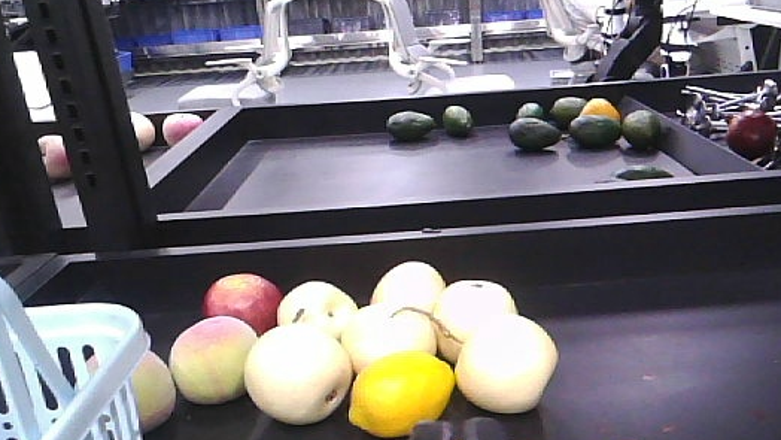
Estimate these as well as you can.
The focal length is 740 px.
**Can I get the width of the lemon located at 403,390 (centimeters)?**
Approx. 7.3 cm

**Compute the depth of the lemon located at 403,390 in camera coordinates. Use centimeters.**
Approx. 57.5 cm

